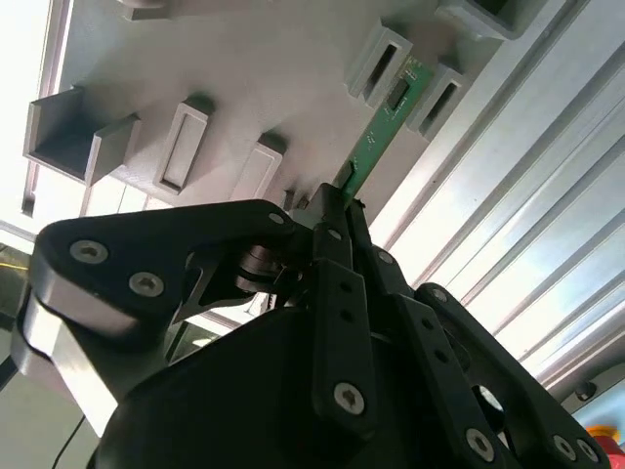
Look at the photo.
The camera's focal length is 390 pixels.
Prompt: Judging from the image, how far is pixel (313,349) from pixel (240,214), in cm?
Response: They're about 5.0 cm apart.

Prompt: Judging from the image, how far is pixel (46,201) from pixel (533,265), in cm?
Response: They're about 35.0 cm apart.

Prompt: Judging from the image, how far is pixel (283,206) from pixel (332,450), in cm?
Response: They're about 18.9 cm apart.

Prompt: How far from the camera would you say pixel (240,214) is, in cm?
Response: Roughly 11.0 cm from the viewpoint.

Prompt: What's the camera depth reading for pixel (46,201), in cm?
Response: It's about 27.4 cm away.

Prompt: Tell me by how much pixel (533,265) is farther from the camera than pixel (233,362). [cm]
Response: Estimated 20.1 cm.

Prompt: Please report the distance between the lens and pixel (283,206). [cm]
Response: It's 24.2 cm away.

